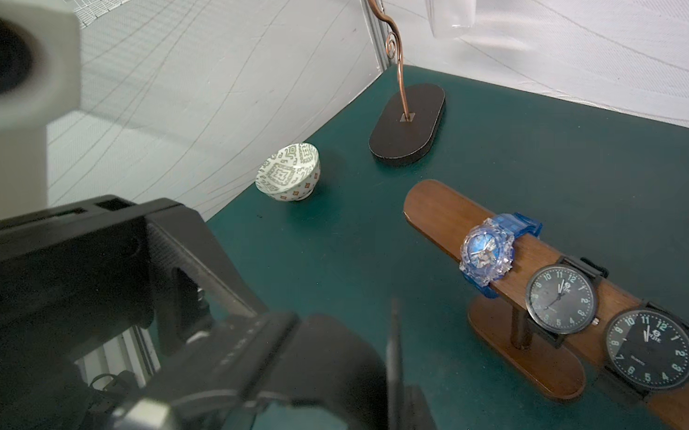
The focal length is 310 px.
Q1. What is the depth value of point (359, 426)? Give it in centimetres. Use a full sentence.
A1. Point (359, 426) has a depth from the camera of 6.6 centimetres.

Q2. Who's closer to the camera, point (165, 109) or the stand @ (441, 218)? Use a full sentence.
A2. Of point (165, 109) and the stand @ (441, 218), nearest the camera position is the stand @ (441, 218).

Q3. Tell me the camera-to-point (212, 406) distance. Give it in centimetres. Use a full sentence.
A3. The distance from the camera to point (212, 406) is 6.7 centimetres.

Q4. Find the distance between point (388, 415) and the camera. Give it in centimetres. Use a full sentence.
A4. Point (388, 415) has a depth from the camera of 7.1 centimetres.

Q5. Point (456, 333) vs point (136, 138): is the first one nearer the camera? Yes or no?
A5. Yes.

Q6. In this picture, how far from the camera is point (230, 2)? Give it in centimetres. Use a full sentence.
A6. The camera is separated from point (230, 2) by 57.8 centimetres.

